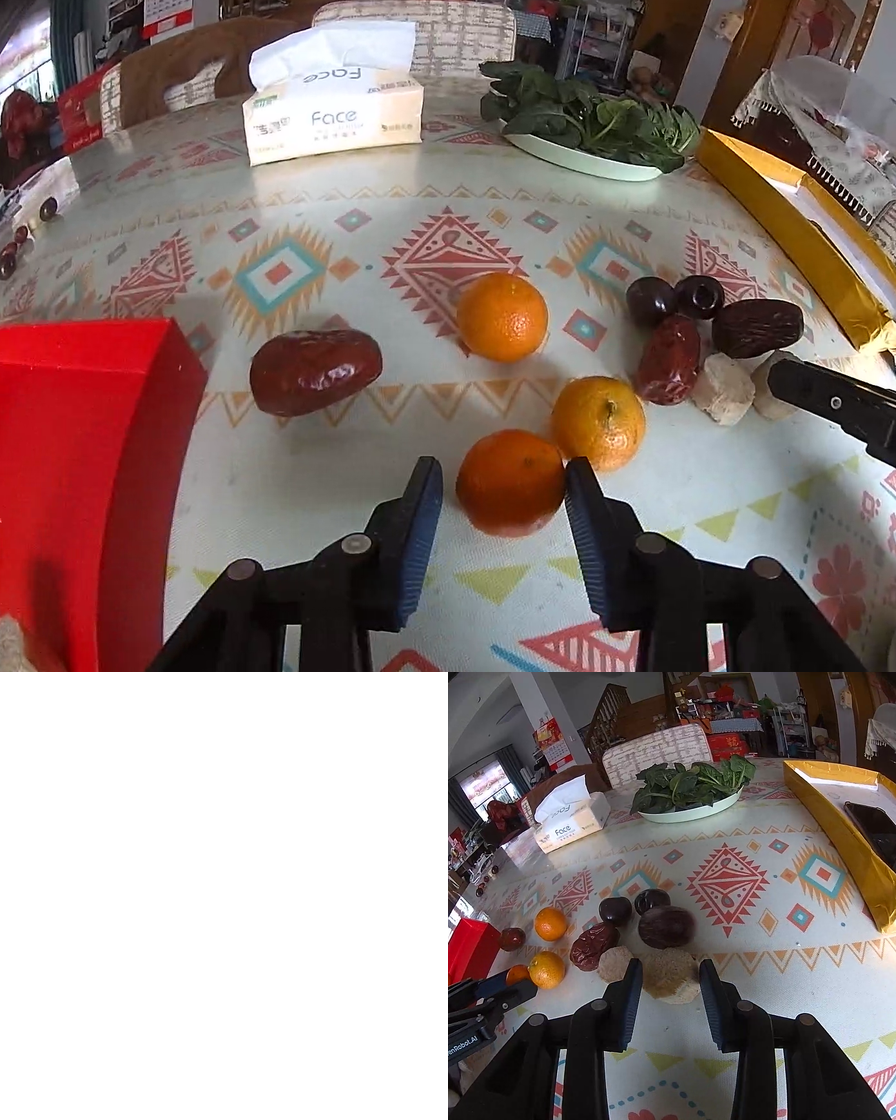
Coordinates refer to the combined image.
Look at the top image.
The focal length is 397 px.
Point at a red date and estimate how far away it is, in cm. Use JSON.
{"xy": [315, 371], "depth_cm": 11.9}
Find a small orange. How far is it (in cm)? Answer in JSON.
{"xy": [510, 483], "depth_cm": 10.4}
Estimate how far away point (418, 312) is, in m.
0.173
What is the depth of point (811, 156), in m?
1.006
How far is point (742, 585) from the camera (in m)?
0.061
